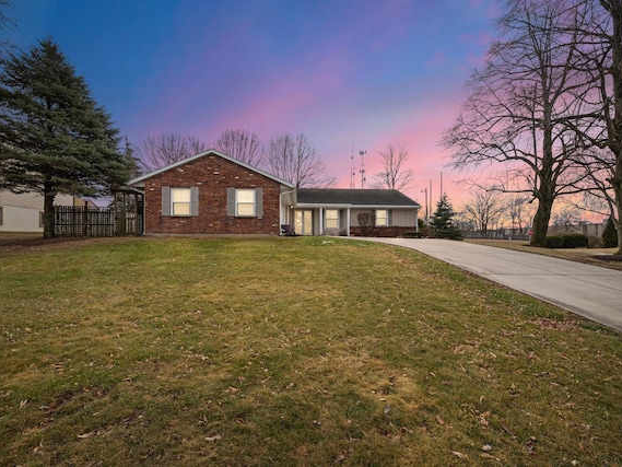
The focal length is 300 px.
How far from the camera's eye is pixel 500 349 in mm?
4211

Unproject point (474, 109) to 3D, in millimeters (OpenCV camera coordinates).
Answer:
(8945, -6738, 16053)

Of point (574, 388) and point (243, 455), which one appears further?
point (574, 388)

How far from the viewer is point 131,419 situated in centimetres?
273

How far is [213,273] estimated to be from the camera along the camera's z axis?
790cm

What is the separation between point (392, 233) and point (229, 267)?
18.8 meters

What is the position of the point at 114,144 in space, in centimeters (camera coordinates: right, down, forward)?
(-1125, -507, 1697)

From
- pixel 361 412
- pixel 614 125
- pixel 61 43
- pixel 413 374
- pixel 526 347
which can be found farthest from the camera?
pixel 61 43

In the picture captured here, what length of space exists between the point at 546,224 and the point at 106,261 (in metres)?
23.0

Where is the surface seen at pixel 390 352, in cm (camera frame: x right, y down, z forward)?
(111, 165, 409)

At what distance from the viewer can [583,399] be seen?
10.3ft

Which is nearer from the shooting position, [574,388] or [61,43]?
[574,388]

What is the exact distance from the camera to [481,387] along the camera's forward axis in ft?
10.9

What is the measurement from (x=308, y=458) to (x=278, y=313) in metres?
3.14

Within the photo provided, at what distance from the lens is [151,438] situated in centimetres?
249

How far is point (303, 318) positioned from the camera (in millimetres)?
5189

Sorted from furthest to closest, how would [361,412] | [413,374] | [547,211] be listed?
[547,211] > [413,374] > [361,412]

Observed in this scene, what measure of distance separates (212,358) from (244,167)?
1328cm

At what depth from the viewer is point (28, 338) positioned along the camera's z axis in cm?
429

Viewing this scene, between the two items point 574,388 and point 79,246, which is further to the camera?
point 79,246

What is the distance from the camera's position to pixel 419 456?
2.37m

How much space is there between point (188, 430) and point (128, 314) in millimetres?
3499

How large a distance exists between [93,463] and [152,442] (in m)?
0.39
